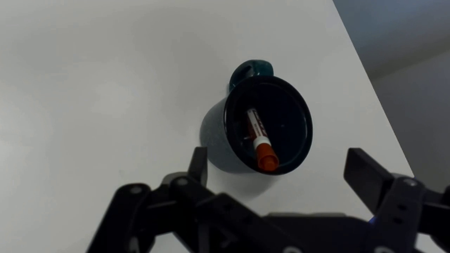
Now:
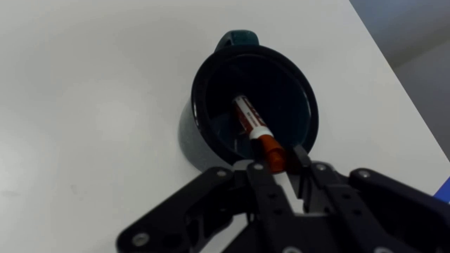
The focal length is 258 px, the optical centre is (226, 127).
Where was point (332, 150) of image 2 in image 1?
[319, 156]
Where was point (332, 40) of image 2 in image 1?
[328, 63]
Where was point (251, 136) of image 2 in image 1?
moved
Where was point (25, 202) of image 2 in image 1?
[84, 182]
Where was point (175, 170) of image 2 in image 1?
hidden
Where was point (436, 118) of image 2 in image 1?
[409, 129]
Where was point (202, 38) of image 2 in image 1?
[223, 55]
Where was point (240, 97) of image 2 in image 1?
[251, 110]
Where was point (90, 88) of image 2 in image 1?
[134, 92]
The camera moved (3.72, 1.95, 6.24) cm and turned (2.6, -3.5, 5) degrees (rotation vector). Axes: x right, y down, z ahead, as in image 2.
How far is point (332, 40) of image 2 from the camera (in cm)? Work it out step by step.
Same point in image 1: (328, 63)
Lens distortion: small
With the camera's turn undone = (328, 63) rotated by (-2.6, 3.5, -5) degrees = (340, 64)
Disparity in y = 64 - 40 = 24 px
Pixels from centre = 64 - 127 = -63 px
Depth = (focal length * move down - pixels from centre * move ahead) / disparity = (258 * 1.95 - (-63) * 6.24) / 24 = (503.1 - (-393.12)) / 24 = 896.22 / 24 = 37.3 cm
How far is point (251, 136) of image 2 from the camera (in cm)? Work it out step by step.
Same point in image 1: it moved, so can't triangulate
Depth by eye: about 19.3 cm
